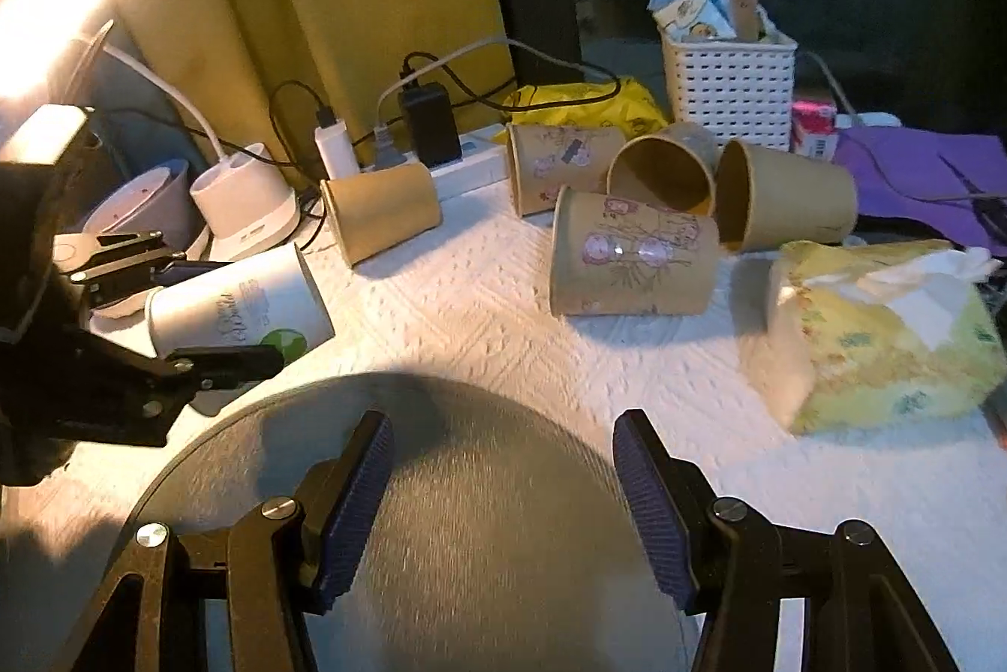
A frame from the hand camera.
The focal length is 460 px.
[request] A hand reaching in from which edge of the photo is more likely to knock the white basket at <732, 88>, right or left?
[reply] right
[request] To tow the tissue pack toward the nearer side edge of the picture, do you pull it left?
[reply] no
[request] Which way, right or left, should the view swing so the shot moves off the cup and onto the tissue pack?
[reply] right
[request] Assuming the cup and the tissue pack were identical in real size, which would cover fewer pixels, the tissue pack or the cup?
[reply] the cup
